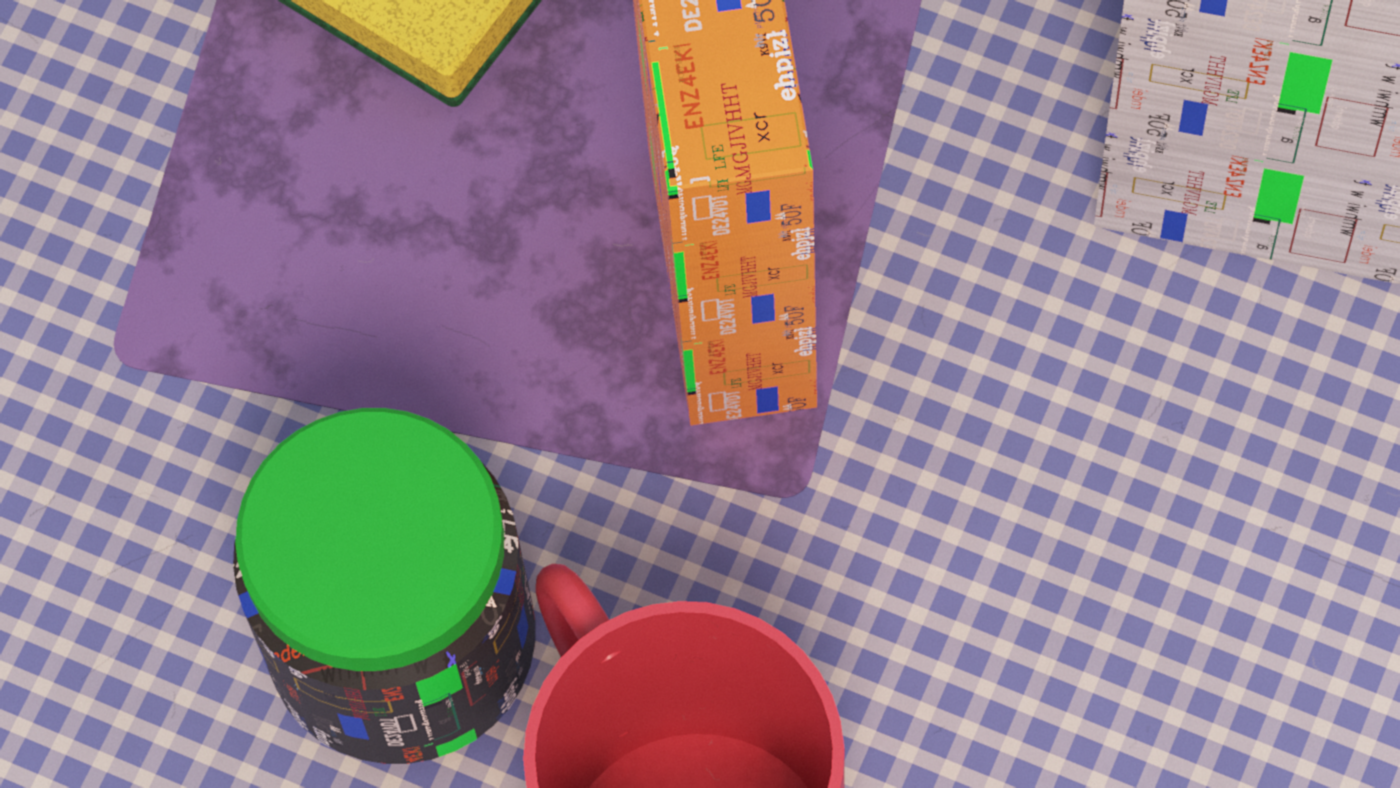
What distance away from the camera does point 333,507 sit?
112.3 cm

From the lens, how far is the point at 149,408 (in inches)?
48.81

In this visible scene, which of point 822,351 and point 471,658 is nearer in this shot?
point 471,658

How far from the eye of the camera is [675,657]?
1.12 m

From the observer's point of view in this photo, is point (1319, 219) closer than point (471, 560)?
No

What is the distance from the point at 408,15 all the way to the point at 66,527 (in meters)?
0.19

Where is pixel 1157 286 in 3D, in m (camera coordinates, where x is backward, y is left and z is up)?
(-1.244, -0.139, 0.033)

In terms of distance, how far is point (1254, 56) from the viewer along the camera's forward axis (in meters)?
1.13

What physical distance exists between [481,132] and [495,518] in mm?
189

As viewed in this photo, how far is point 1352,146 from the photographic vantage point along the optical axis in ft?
3.82

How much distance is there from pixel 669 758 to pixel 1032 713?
0.11 meters

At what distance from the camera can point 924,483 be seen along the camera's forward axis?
122.2 centimetres

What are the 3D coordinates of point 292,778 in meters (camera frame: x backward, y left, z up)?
(-1.194, 0.119, -0.112)

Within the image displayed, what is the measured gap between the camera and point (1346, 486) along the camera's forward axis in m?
1.22

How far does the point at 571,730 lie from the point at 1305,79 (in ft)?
0.89

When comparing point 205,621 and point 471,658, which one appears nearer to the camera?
point 471,658

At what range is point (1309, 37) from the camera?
110.9 centimetres
